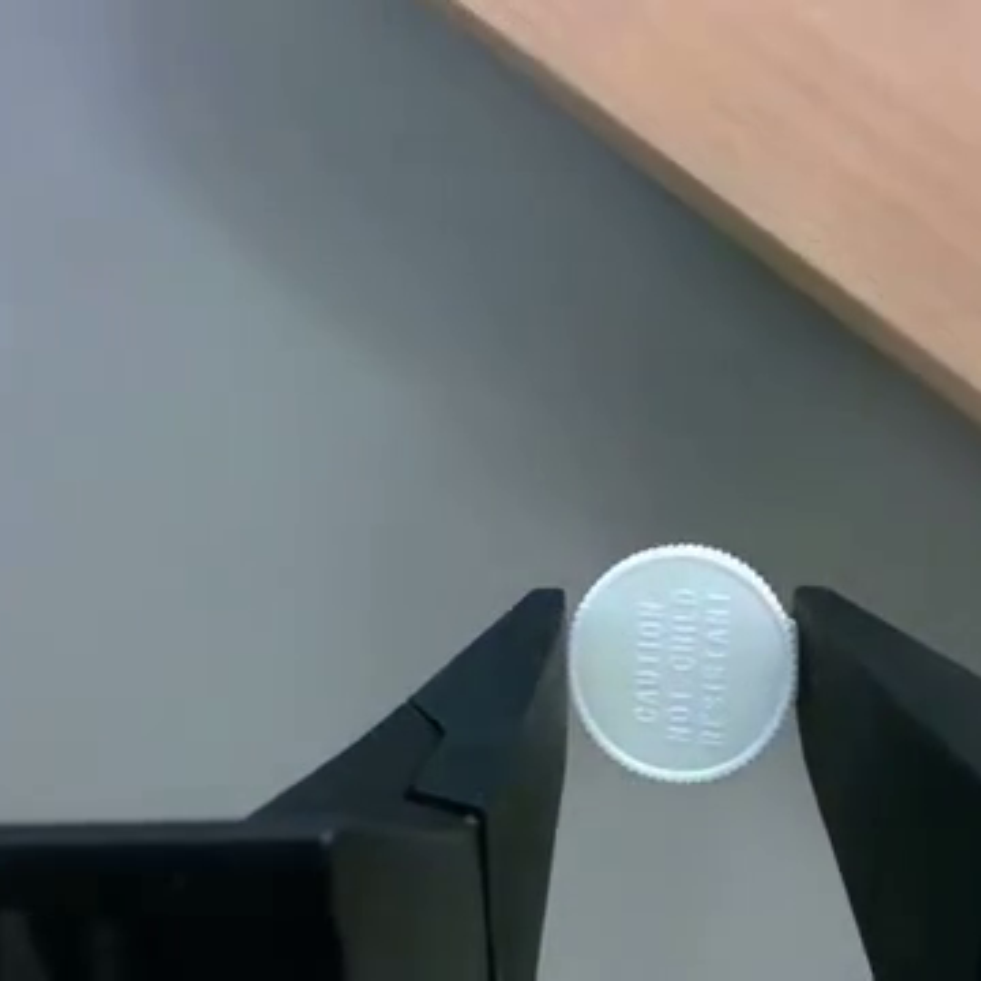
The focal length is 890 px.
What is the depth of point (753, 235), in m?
0.13
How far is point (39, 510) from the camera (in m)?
0.19
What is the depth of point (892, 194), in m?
0.13
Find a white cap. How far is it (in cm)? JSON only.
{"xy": [682, 663], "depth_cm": 9.5}
